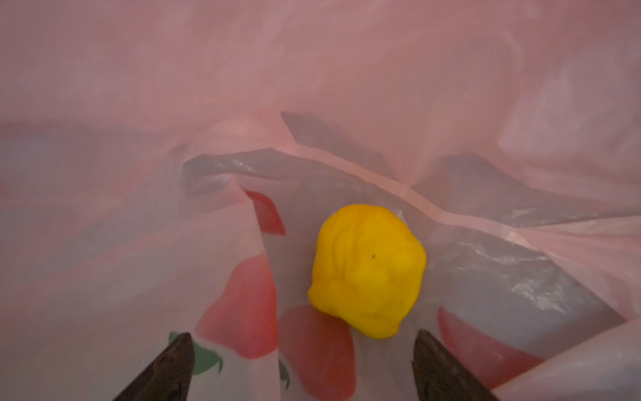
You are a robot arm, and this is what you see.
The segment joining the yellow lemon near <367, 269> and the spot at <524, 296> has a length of 11.4 centimeters.
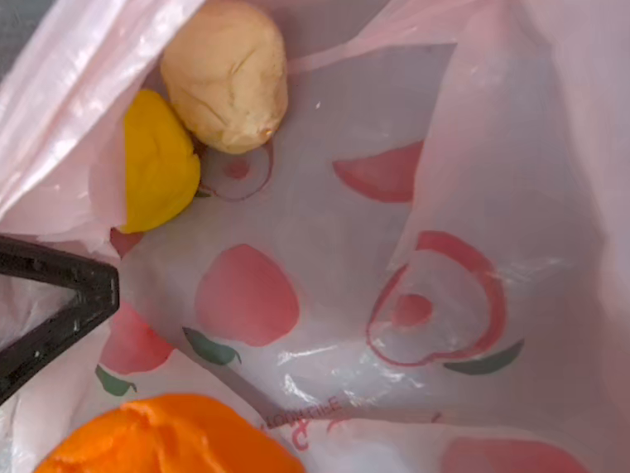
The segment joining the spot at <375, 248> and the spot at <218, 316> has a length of 8.5 centimeters.
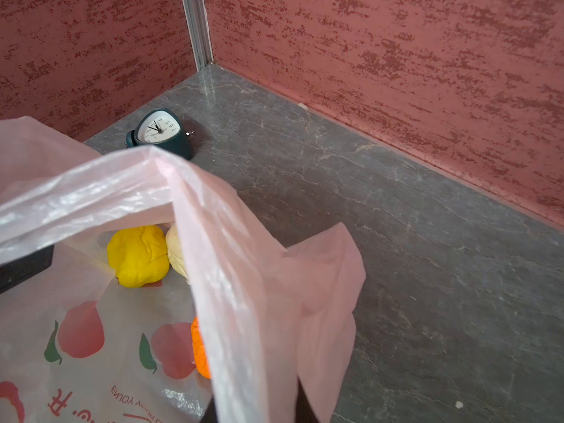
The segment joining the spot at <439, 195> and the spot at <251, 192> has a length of 29.1 centimeters.
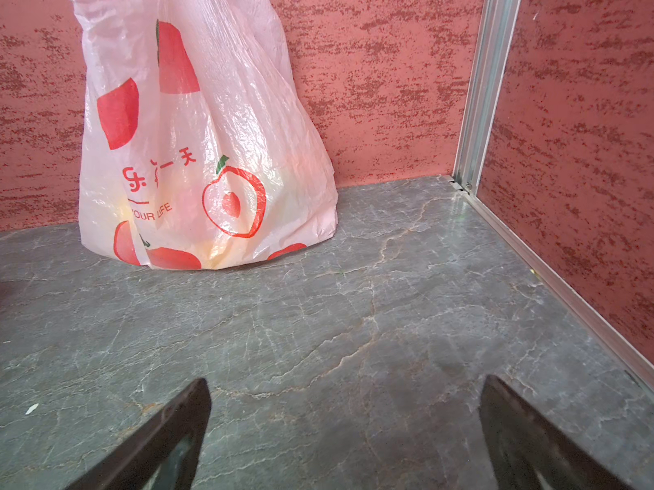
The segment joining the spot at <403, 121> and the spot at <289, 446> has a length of 41.8 centimeters.
